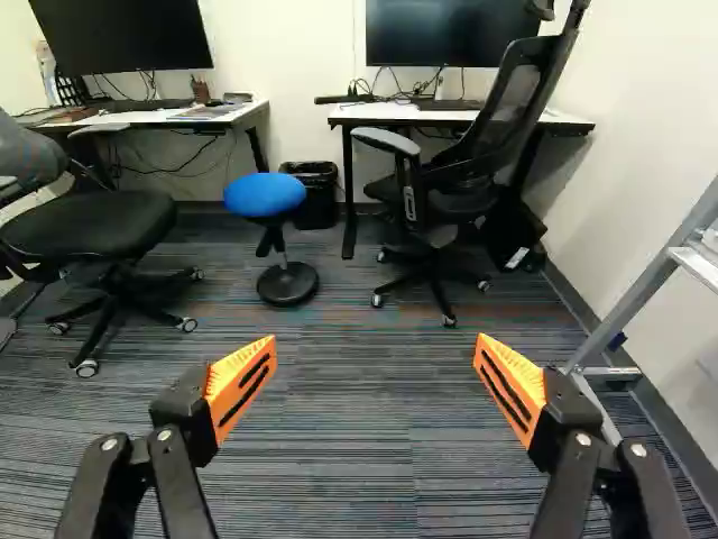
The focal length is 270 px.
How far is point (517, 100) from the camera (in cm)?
78.4
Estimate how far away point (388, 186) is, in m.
1.172
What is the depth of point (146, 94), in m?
1.563
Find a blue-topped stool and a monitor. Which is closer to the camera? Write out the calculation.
Blue-topped stool: pixel (265, 197), depth ≈ 100.1 cm
Monitor: pixel (95, 36), depth ≈ 121.8 cm
Comparison: 100.1 < 121.8
Closer to the camera: blue-topped stool
